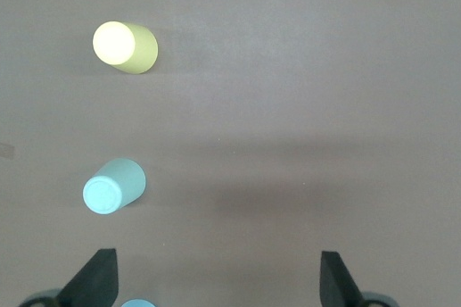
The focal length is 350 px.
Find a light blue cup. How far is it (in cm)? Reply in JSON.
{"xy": [117, 185], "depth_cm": 48.0}
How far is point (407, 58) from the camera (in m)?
0.531
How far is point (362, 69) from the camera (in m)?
0.534
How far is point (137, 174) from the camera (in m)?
0.544
